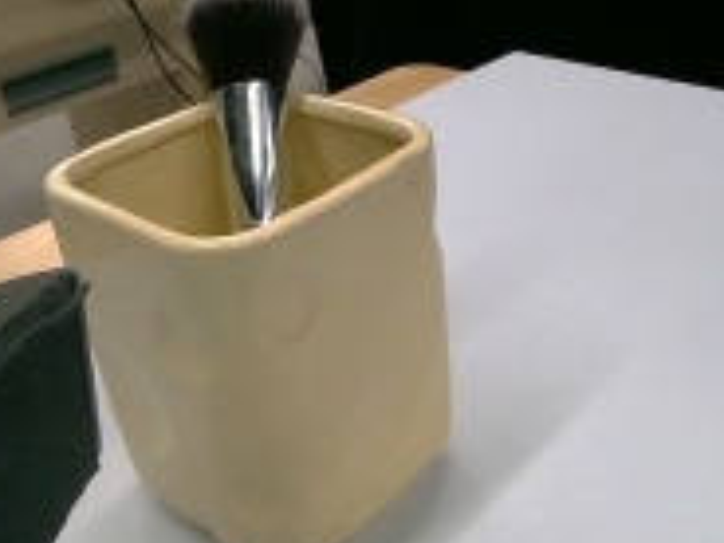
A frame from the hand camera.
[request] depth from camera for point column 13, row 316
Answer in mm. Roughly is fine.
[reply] 83 mm.
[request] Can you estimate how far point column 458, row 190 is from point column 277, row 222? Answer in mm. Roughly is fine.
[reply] 260 mm.
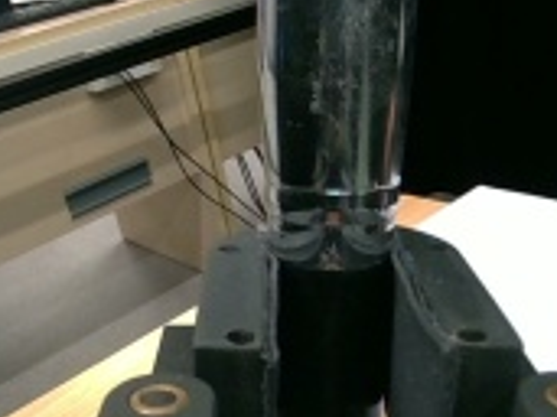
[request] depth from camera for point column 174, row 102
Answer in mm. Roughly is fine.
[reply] 1606 mm.
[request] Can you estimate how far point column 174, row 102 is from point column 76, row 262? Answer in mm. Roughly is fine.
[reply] 777 mm.
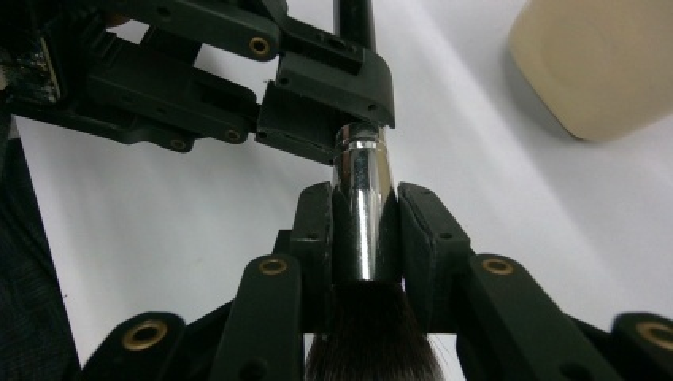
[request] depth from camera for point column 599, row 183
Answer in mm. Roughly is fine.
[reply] 176 mm.
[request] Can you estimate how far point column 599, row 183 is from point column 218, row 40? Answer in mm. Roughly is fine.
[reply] 191 mm.
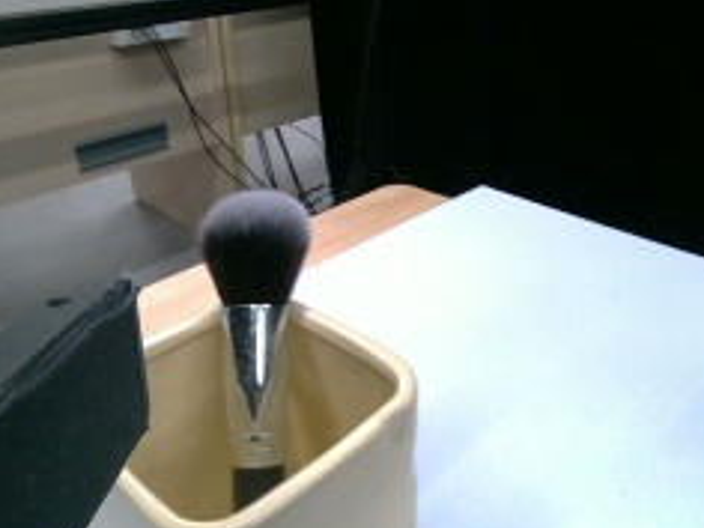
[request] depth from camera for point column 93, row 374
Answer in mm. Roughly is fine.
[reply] 81 mm.
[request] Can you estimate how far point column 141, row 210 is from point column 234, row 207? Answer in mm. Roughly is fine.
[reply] 1963 mm.
